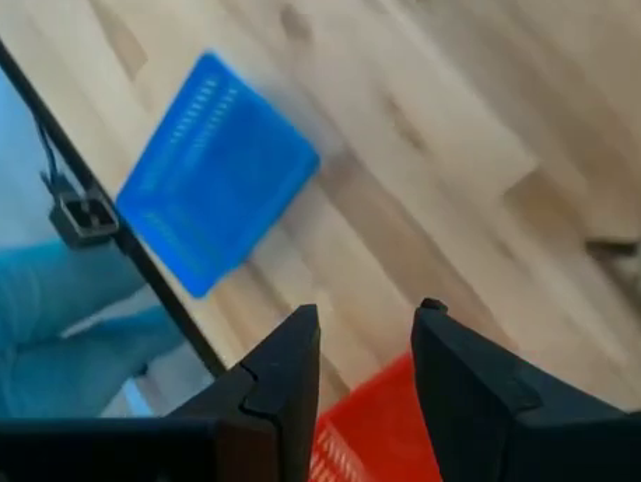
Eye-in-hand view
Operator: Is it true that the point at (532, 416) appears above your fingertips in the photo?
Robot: no
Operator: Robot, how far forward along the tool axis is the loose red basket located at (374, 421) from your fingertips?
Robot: approximately 20.2 centimeters
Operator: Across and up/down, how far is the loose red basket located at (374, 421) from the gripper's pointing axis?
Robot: 3.0 centimeters to the right / 21.1 centimeters down
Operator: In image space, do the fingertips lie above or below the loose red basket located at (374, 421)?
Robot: above
